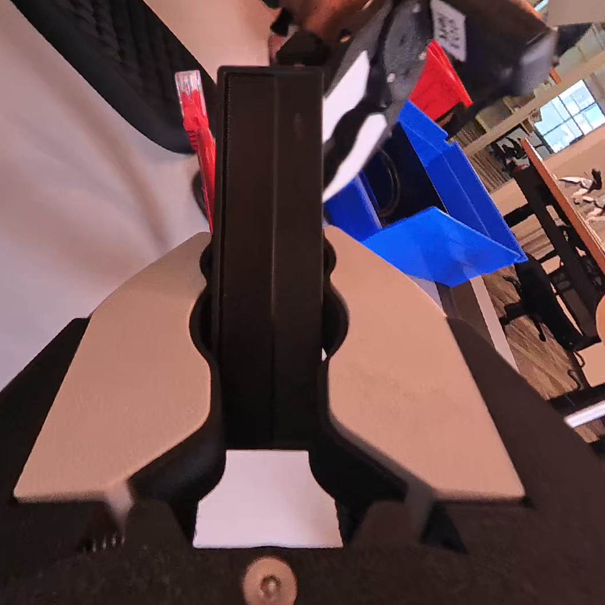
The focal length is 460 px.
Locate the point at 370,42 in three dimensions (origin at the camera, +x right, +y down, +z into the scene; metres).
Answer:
(0.039, -0.157, 0.267)

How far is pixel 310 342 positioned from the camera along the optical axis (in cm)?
9.8

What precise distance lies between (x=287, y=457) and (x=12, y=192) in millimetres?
214

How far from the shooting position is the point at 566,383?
410.7cm

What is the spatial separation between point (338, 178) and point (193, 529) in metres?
0.227

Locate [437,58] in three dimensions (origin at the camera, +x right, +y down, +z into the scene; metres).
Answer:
(0.265, -0.491, 0.899)

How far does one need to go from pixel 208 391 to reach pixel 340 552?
0.033 meters

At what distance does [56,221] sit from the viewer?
0.234m

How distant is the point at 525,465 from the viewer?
7.1cm

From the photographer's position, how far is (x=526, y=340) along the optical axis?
386.5 cm

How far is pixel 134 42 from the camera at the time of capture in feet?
1.083

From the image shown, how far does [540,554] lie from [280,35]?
1.204ft

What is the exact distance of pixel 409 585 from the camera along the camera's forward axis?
5.3cm

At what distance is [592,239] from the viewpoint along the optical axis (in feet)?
5.980

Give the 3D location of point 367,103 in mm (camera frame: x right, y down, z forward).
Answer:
(44, -140, 313)

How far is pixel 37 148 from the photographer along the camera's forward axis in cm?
24.6
